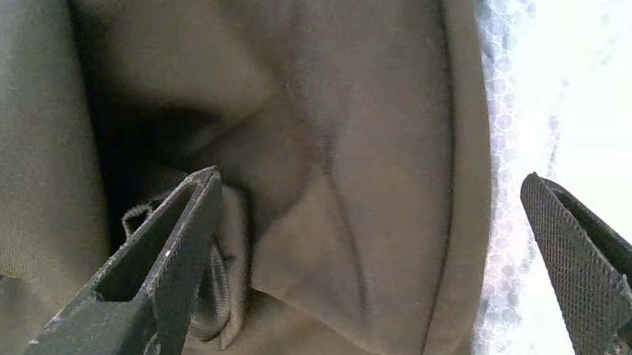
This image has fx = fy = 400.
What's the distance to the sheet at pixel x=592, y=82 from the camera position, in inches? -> 5.7in from the camera.
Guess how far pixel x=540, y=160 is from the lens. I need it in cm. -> Estimated at 16.2cm.
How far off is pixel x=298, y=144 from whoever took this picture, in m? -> Estimated at 0.171m.
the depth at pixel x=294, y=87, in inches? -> About 6.3in.
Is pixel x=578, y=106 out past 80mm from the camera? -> yes
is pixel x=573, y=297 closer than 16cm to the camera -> yes
